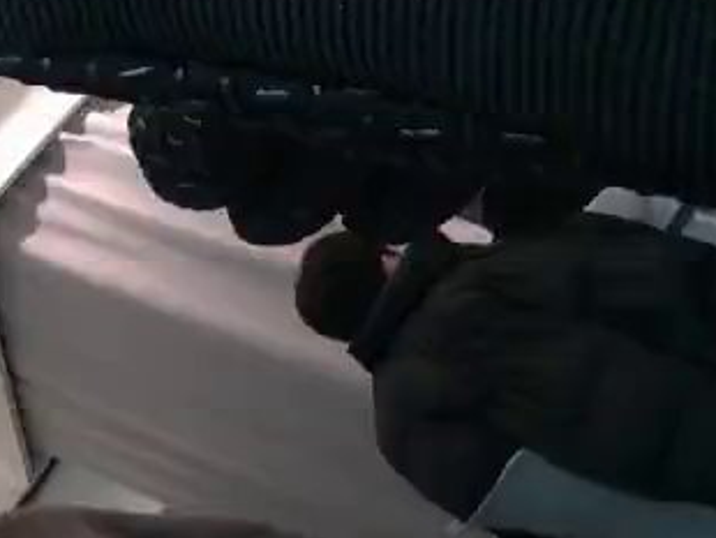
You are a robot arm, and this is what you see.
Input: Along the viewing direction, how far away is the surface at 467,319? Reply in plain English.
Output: From where the picture was taken, the surface at 467,319 is about 4.8 ft away.
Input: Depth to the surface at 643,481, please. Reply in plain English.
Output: From the look of it, the surface at 643,481 is 4.2 ft from the camera.
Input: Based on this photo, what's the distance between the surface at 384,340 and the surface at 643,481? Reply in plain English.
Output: The surface at 384,340 and the surface at 643,481 are 1.7 ft apart.
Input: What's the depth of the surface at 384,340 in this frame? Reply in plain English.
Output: The surface at 384,340 appears at a camera distance of 5.3 ft.
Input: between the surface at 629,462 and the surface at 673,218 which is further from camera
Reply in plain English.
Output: Between the surface at 629,462 and the surface at 673,218, the greater distance from the camera belongs to the surface at 673,218.
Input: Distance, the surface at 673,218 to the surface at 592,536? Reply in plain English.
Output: Measured in 3D, the distance from the surface at 673,218 to the surface at 592,536 is 1.7 ft.
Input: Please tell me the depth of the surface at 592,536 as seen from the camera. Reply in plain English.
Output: The surface at 592,536 is at a depth of 5.0 ft.
